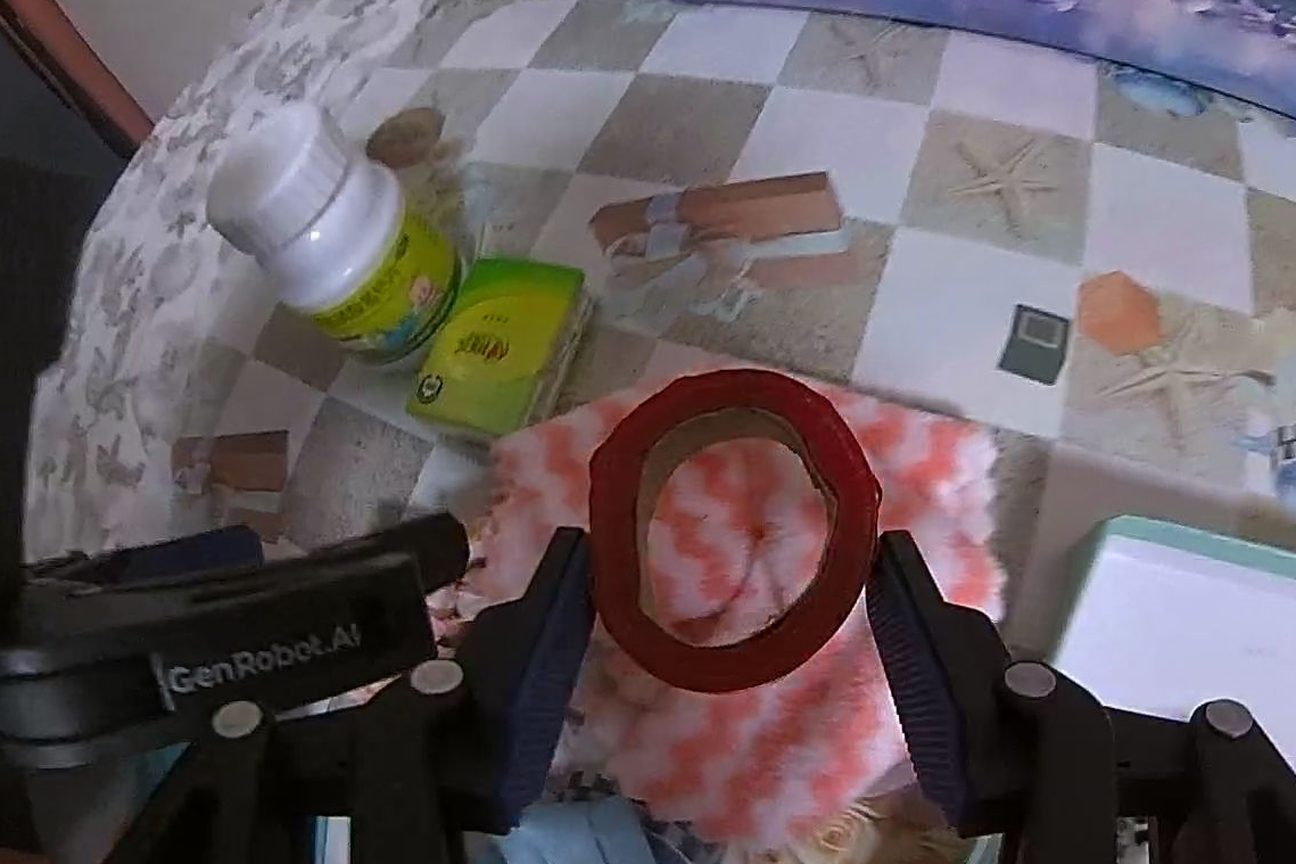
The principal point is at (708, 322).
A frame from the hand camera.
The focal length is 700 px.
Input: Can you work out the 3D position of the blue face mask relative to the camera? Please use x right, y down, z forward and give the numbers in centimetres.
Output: (-3.8, 13.6, 15.1)
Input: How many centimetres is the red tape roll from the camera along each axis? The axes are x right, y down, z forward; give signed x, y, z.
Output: (-0.3, 0.9, 12.8)
